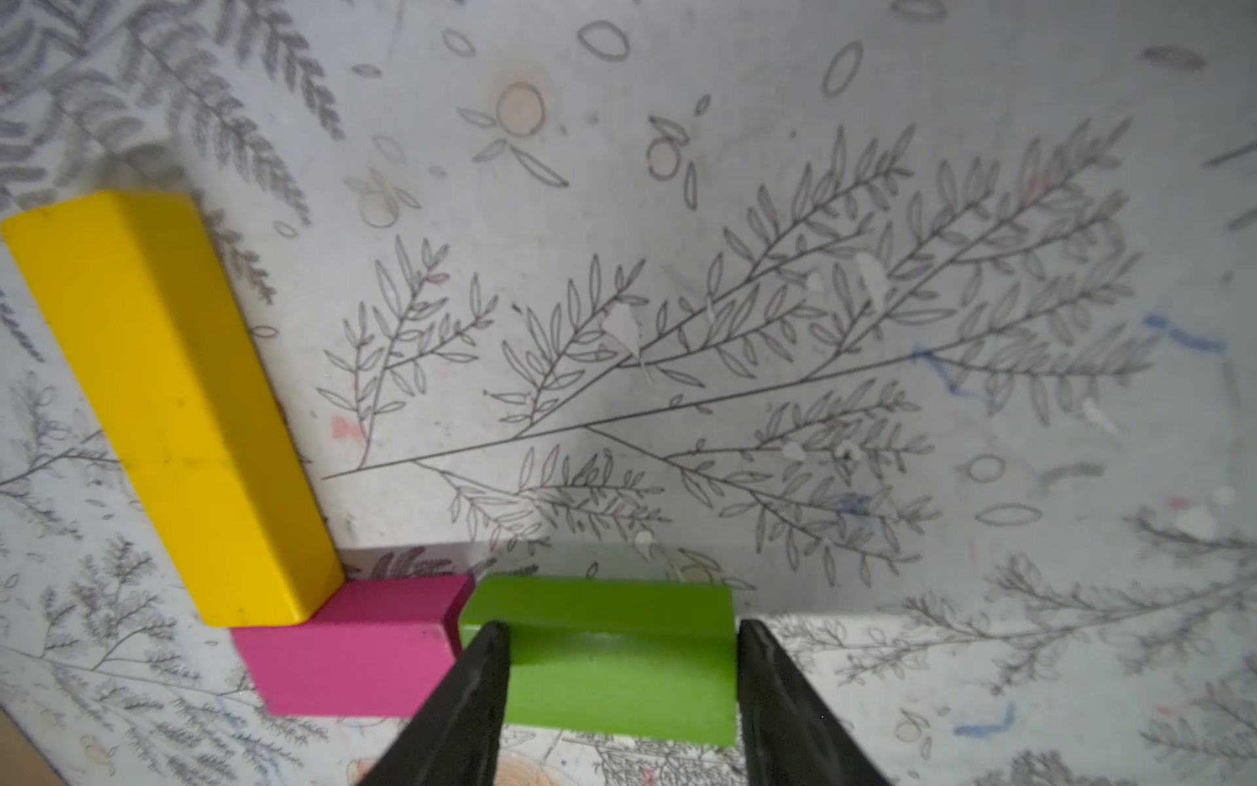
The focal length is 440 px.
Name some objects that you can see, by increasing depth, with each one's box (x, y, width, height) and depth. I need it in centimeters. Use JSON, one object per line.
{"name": "yellow block", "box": [3, 193, 340, 434], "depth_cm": 8.3}
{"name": "magenta block", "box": [232, 576, 242, 141], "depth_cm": 10.3}

